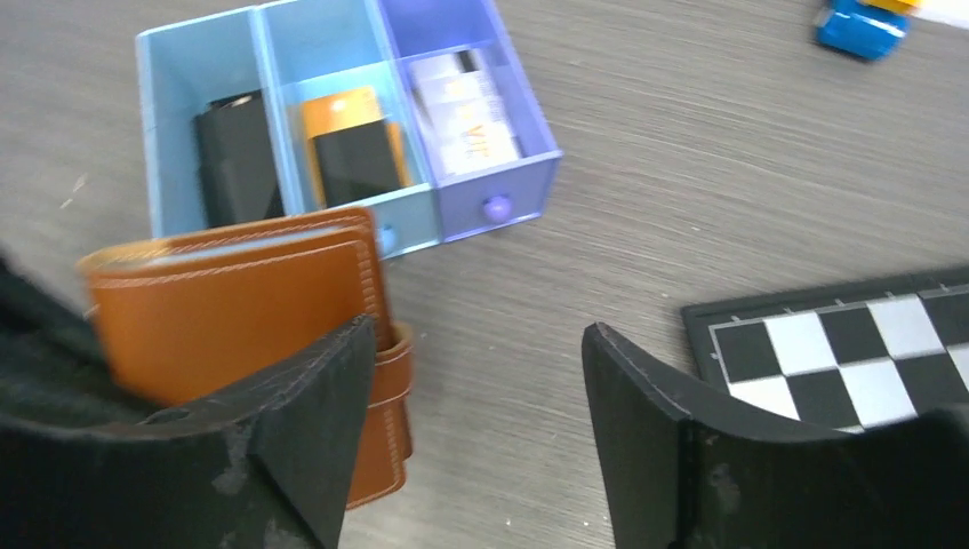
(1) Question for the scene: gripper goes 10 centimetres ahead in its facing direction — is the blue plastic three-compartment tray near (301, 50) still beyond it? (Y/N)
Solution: Y
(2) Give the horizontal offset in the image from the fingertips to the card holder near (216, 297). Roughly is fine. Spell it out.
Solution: left by seven centimetres
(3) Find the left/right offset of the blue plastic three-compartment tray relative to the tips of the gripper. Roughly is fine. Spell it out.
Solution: left by thirteen centimetres
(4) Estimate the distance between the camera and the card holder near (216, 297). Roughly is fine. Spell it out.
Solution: thirteen centimetres
